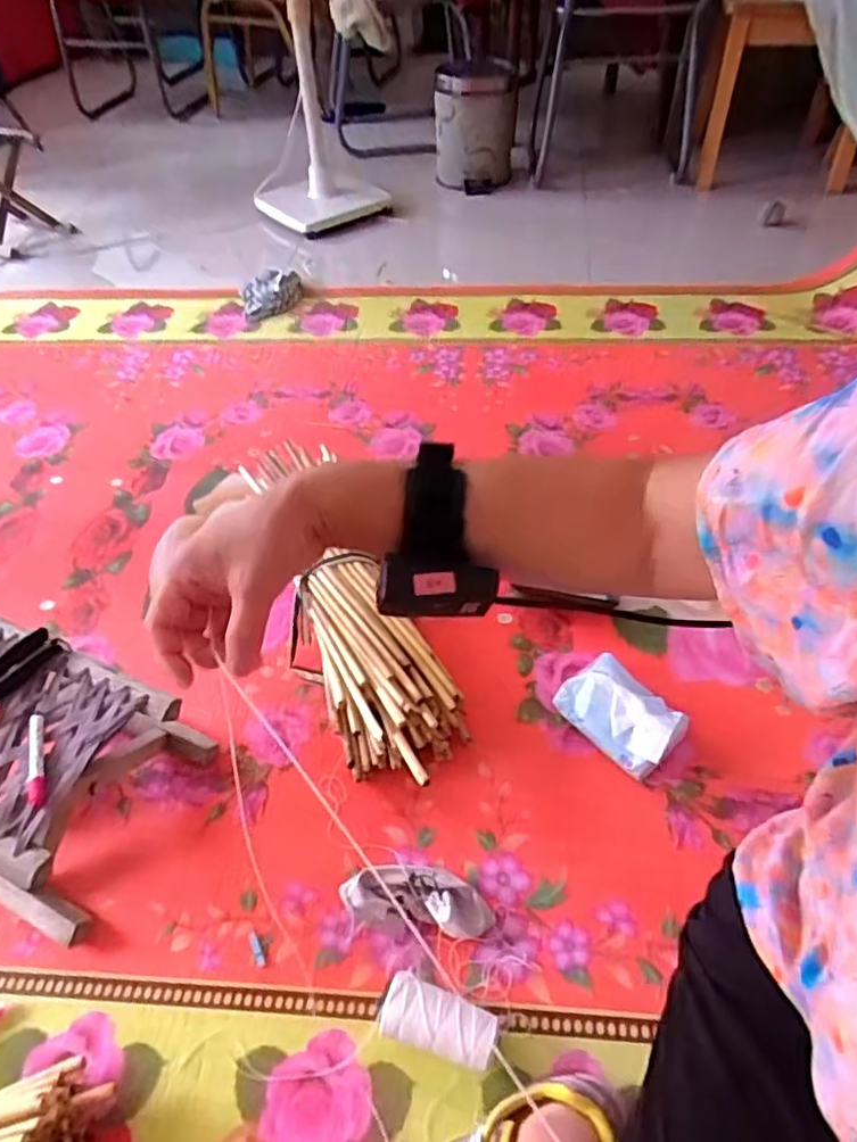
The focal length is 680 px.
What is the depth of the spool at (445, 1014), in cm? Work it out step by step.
Endpoints: (383, 997), (496, 1044)
True size ≈ 11.6 cm
Apparent size = √((496 − 383)² + (1044 − 997)²) = 122 px
Depth = focal length × true size ÷ apparent size = 680 × 11.6 ÷ 122 = 64.7 cm
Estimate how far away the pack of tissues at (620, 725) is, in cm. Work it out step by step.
Endpoints: (570, 677), (667, 756)
True size ≈ 15.6 cm
Apparent size = √((667 − 570)² + (756 − 677)²) = 125 px
Depth = focal length × true size ÷ apparent size = 680 × 15.6 ÷ 125 = 84.9 cm
